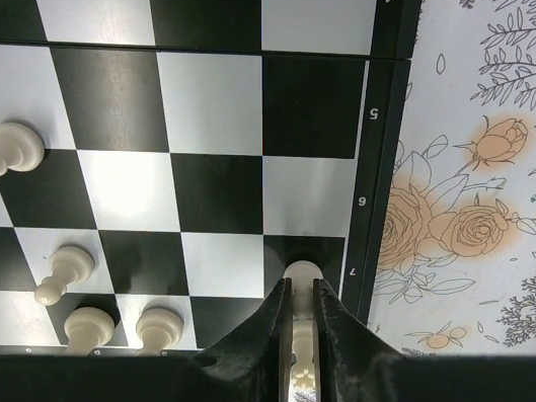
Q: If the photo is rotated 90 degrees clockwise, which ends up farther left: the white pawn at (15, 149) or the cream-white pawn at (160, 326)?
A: the cream-white pawn
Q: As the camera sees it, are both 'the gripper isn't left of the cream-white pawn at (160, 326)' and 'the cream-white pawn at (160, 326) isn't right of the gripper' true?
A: yes
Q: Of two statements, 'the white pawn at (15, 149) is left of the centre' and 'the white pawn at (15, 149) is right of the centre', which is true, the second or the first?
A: the first
